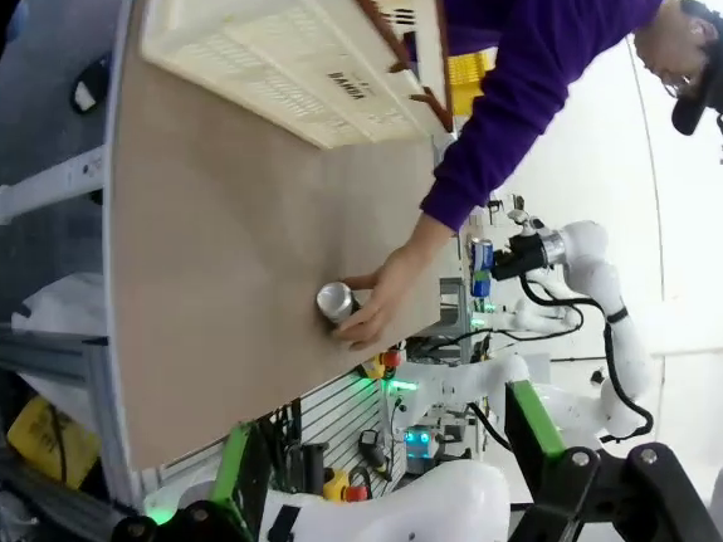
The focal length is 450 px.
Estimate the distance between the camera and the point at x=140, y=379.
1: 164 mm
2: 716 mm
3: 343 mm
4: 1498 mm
3
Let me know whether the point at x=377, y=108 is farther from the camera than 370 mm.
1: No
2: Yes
2
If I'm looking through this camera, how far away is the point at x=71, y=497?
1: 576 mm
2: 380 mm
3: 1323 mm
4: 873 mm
1
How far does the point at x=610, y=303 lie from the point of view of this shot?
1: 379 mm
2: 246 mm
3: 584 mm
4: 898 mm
4
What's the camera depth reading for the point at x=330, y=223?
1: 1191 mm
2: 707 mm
2
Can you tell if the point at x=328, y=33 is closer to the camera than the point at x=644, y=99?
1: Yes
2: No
1
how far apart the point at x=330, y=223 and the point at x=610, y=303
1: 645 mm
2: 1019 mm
1
